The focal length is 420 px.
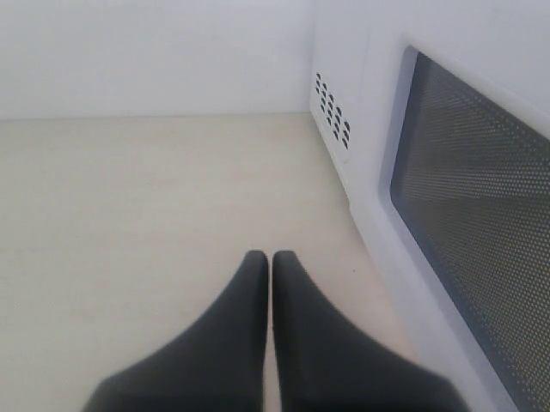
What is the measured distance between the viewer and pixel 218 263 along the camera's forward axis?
38.9 cm

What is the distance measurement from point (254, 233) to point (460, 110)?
242mm

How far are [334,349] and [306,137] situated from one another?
557mm

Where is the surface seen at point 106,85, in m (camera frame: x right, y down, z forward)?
(-0.241, -0.147, 0.614)

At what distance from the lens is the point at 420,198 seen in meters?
0.298

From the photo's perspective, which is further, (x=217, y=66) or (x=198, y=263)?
(x=217, y=66)

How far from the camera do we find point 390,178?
0.353 m

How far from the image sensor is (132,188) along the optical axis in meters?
0.493

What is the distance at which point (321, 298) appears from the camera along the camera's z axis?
0.087m

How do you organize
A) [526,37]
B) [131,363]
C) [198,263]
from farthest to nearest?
[198,263] > [131,363] > [526,37]

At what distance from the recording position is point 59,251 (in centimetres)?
40.0

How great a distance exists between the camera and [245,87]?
2.110ft

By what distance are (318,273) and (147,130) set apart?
0.371 m

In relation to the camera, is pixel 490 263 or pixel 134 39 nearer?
pixel 490 263

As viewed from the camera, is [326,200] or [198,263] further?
[326,200]

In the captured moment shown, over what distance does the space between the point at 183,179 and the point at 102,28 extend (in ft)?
0.794

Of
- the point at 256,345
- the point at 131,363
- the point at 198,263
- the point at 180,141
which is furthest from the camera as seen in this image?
the point at 180,141

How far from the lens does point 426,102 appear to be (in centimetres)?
27.9

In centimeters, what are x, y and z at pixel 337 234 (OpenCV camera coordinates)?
(6.5, 4.8, 42.7)

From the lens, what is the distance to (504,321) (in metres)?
0.214

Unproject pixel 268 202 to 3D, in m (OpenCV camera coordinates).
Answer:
(-0.005, 0.018, 0.473)

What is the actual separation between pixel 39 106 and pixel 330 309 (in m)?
0.657

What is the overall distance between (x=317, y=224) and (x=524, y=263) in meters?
0.253
